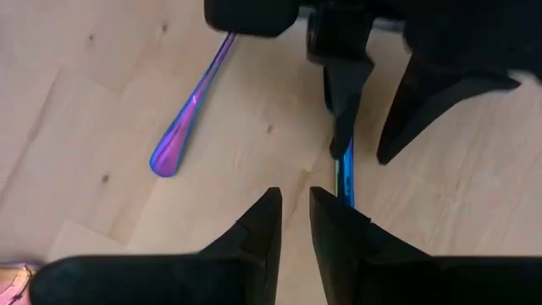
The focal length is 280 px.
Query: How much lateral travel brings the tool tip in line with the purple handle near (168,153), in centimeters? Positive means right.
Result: -8.3
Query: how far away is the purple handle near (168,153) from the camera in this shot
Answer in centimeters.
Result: 19.0
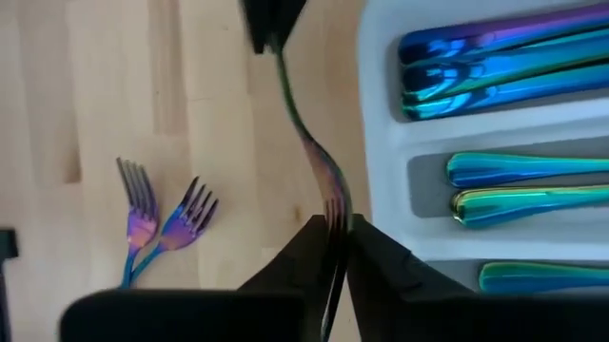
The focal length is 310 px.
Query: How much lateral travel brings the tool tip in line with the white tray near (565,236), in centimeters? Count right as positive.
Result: 11.4
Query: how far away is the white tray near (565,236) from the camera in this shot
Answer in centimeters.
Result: 14.7
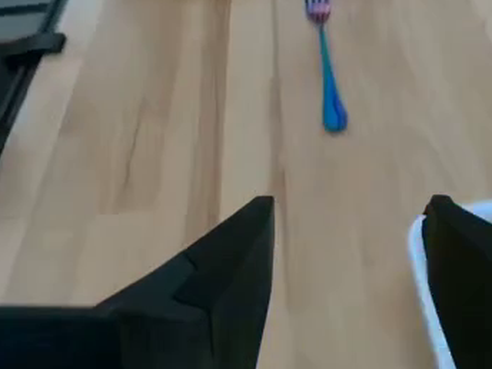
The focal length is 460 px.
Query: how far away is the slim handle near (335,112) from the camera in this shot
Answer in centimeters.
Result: 36.7
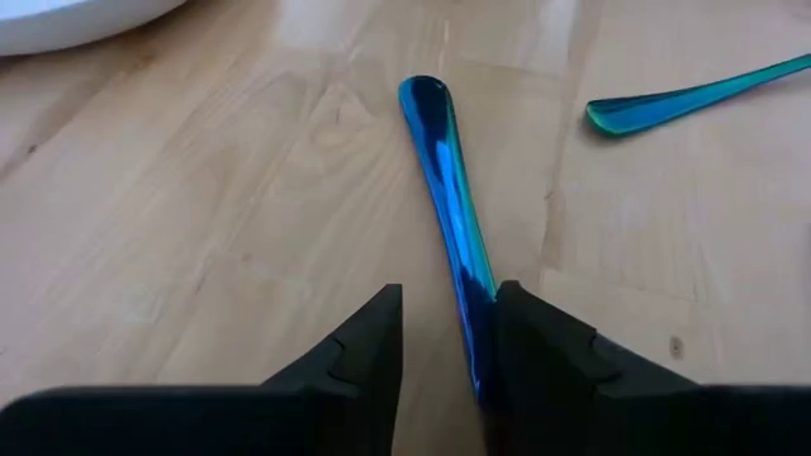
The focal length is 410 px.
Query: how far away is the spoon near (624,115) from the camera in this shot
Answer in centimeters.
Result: 13.4
